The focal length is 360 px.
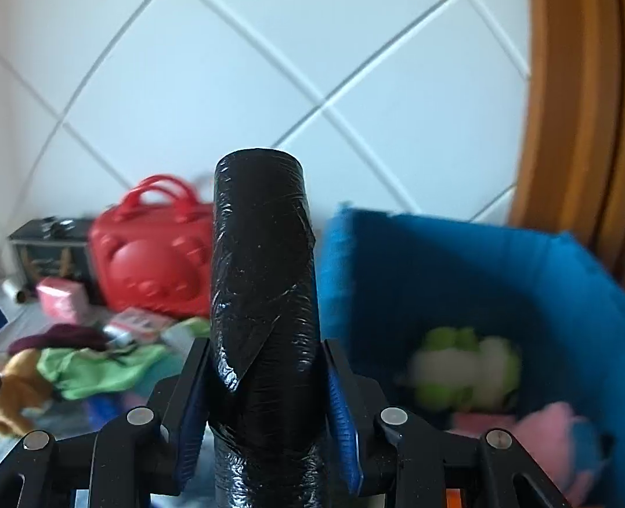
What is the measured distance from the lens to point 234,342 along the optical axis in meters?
0.101

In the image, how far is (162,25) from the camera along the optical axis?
0.570 m

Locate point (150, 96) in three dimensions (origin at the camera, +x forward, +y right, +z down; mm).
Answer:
(636, -325, -329)

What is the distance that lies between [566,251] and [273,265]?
1.834ft

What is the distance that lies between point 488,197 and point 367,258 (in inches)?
15.51

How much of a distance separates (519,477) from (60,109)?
0.916 m

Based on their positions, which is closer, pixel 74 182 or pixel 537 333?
pixel 537 333

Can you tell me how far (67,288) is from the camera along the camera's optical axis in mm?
638

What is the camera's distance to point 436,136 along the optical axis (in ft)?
2.283

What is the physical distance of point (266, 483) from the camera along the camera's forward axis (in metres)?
0.086

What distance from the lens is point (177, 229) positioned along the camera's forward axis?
61.5cm

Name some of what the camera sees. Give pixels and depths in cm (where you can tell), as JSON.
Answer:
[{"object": "pink plush", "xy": [559, 432]}, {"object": "brown plush", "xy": [20, 392], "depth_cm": 37.5}, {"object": "crate", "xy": [623, 322]}, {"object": "black plastic-wrapped roll", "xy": [263, 322], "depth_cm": 10.3}]

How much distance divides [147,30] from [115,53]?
0.086 meters

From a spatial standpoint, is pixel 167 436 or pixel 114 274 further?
pixel 114 274

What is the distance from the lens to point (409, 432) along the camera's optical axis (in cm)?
7.1

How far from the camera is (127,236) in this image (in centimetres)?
60.7

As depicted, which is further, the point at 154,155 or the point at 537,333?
the point at 154,155

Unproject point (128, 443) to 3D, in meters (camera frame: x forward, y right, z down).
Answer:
(0.061, -0.038, 0.041)
